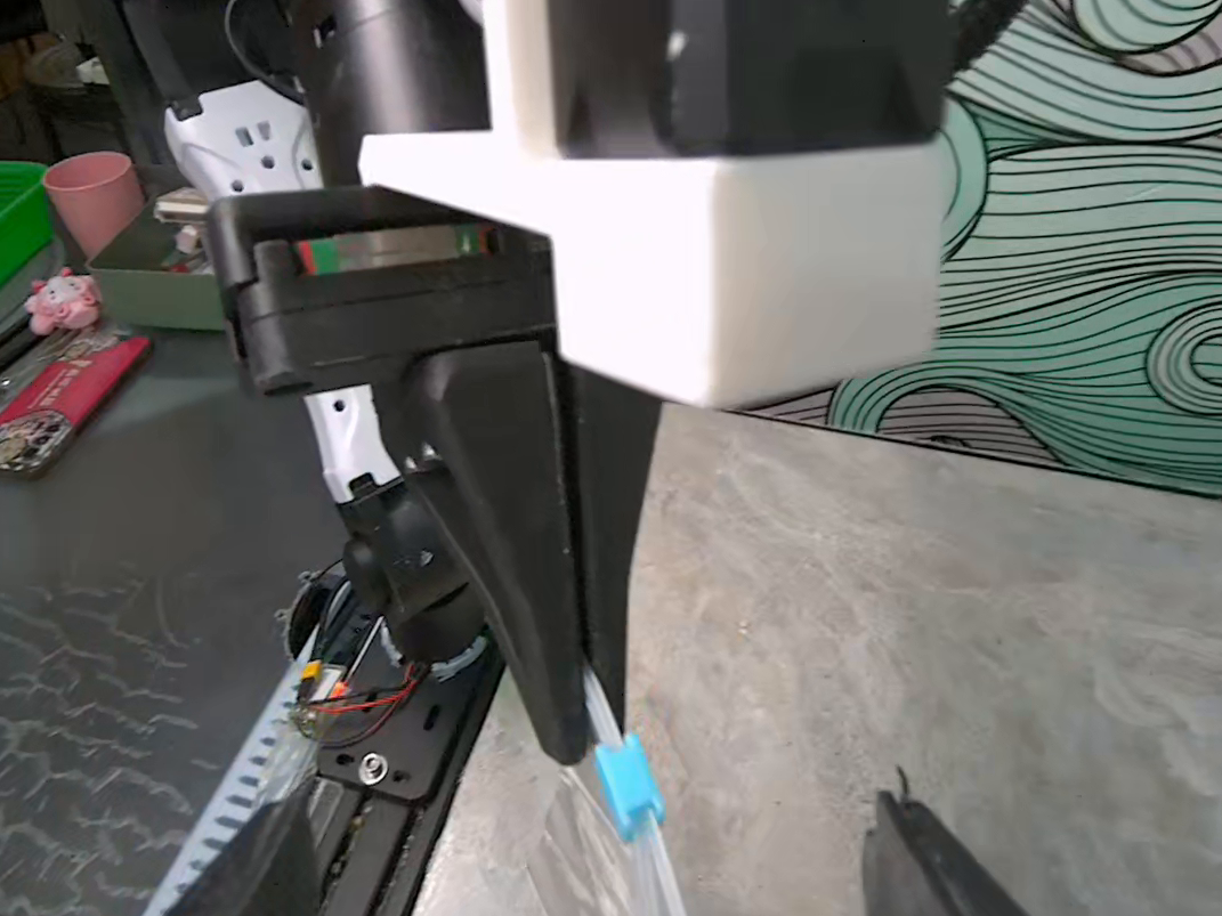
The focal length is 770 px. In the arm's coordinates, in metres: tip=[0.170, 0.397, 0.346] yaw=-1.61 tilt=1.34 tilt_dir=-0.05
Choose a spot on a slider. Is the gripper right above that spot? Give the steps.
Slider: pixel (630, 780)
Going straight down, the gripper lands: below the image
Offset right in the image: about 0.007 m
Offset up in the image: about 0.026 m
Image right, in the arm's axes = (cos(yaw), sin(yaw)) = (cos(-1.61), sin(-1.61)) = (-0.039, -0.999)
Image up, in the arm's axes = (-sin(yaw), cos(yaw)) = (0.999, -0.039)
Move = offset right * image right + offset up * image up = 0.007 * (-0.039, -0.999) + 0.026 * (0.999, -0.039) = (0.026, -0.008) m
Goal = tip + move = (0.170, 0.397) + (0.026, -0.008) = (0.196, 0.389) m
Length of the move = sqrt(0.026^2 + (-0.008)^2) = 0.027 m
Lined up (within 0.02 m)? 0.027 >= 0.02, so no
